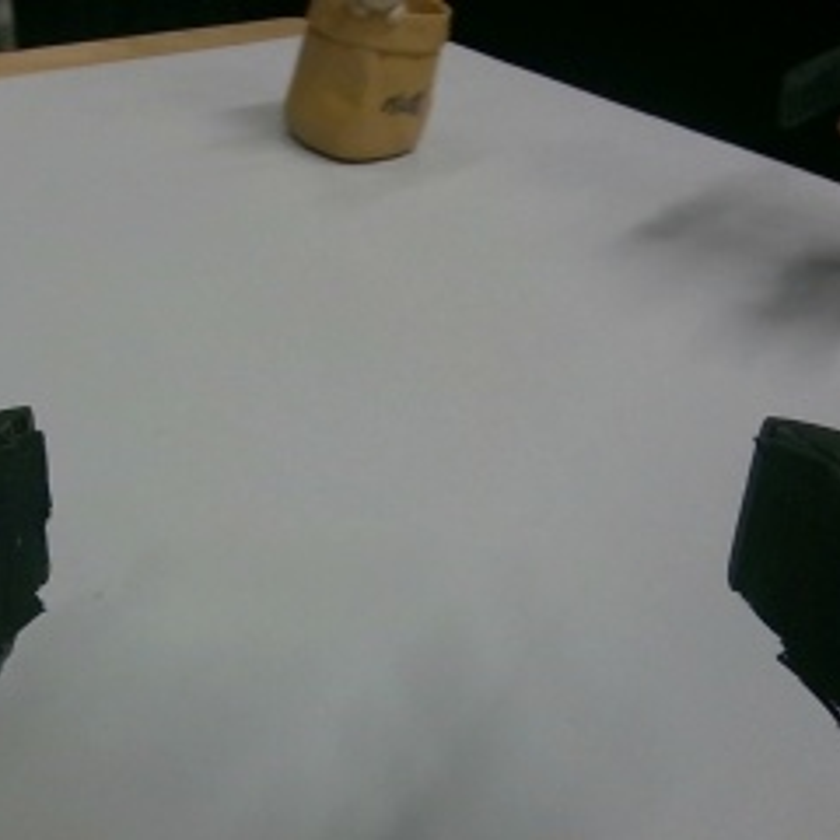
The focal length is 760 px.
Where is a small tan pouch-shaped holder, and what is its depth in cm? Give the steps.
Position in the image: (365, 61)
Edges: (300, 59), (433, 91)
Size in pixels = √((433 - 300)² + (91 - 59)²) = 137 px
Actual size ≈ 7.5 cm
Distance from the camera = focal length × actual size / size in pixels = 760 × 7.5 / 137 = 41.6 cm
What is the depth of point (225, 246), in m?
0.331
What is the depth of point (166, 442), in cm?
23.2
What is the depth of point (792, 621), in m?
0.082
